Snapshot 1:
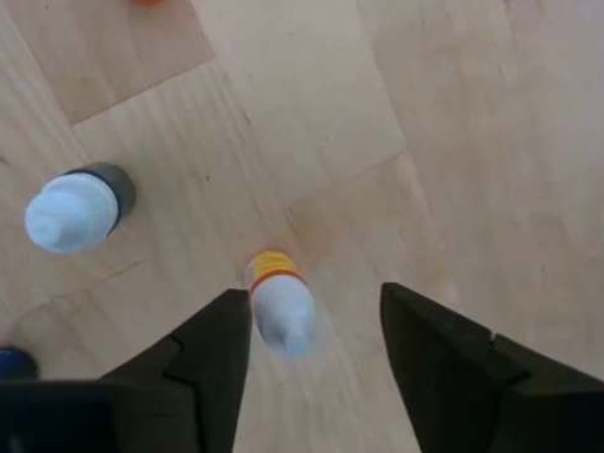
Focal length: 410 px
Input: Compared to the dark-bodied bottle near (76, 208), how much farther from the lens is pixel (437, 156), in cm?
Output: 5.3 cm
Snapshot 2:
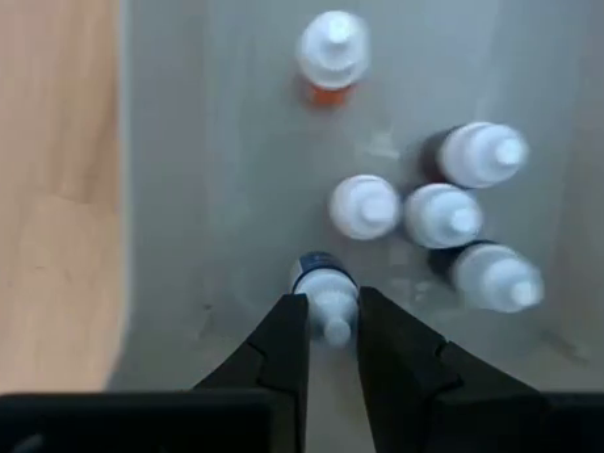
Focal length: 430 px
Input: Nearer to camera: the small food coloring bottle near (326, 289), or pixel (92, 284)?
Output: the small food coloring bottle near (326, 289)
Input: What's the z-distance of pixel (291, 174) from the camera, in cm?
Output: 14.6 cm
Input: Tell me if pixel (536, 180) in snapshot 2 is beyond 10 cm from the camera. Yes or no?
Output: yes
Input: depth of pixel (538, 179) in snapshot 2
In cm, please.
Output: 14.4 cm
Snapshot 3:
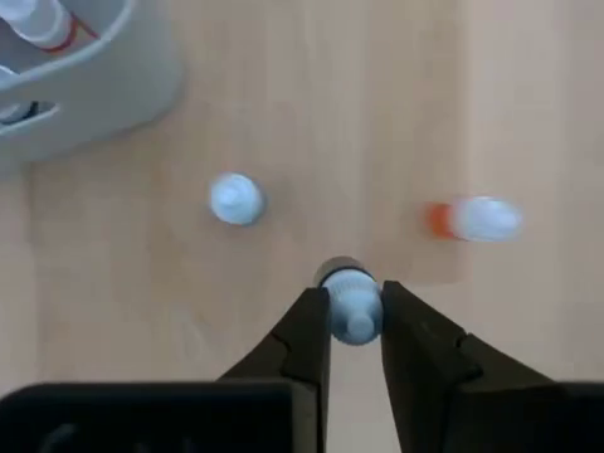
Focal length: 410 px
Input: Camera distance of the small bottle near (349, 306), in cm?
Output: 9.1 cm
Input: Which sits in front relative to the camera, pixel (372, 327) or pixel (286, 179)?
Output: pixel (372, 327)
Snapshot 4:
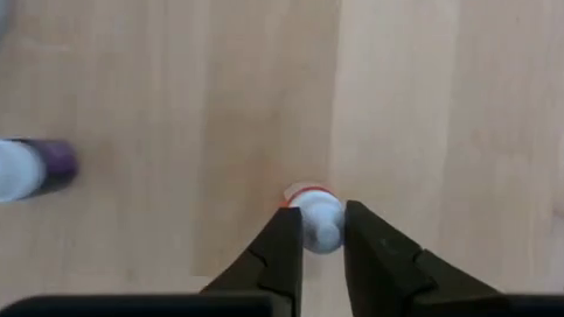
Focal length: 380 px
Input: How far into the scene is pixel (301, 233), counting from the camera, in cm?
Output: 8.4 cm
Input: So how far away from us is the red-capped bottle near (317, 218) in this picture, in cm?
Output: 10.0 cm
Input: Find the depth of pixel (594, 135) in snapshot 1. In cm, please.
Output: 14.9 cm
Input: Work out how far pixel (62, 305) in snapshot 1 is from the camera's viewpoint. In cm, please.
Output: 12.6 cm
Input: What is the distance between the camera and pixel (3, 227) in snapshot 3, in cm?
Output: 16.8 cm
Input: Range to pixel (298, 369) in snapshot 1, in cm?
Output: 14.3 cm
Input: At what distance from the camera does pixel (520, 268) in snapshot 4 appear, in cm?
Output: 15.0 cm
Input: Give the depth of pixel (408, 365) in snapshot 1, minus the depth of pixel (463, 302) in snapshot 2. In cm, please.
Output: -5.3 cm
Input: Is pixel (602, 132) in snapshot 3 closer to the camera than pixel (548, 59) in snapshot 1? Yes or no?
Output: no
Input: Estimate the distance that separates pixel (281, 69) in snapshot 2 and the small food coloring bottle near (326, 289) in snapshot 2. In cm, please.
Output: 8.1 cm
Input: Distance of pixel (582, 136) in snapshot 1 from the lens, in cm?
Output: 14.8 cm
